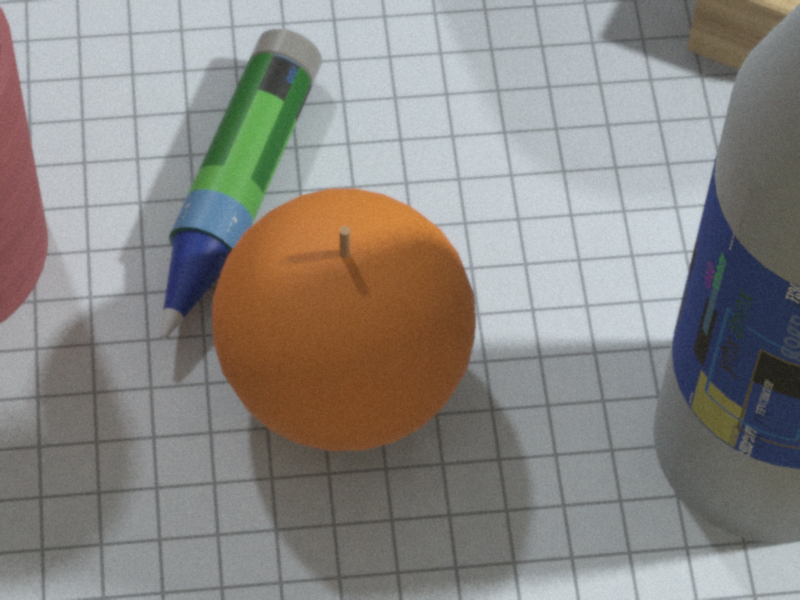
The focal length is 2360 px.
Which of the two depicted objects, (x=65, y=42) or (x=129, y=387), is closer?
(x=129, y=387)

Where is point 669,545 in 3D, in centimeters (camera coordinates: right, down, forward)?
(6.7, 6.1, 59.1)

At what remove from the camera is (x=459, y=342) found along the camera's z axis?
572mm

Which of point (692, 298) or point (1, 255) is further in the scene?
point (1, 255)

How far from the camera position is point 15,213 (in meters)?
0.59

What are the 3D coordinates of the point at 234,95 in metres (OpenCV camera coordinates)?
(-0.045, -0.056, 0.643)

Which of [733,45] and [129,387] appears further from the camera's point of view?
[733,45]

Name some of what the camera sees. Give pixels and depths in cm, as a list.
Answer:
- marker [238, 167]: 62.5 cm

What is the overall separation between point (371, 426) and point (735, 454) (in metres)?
0.09

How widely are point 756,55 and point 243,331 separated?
0.484 feet

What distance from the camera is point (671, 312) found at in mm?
627

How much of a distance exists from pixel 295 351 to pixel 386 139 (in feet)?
0.37

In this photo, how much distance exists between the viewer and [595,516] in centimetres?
59.5

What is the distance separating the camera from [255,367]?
0.56m

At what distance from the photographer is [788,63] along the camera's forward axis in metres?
0.47

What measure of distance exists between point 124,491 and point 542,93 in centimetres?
16.7

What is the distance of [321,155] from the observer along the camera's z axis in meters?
0.65

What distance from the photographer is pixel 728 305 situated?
1.708 feet
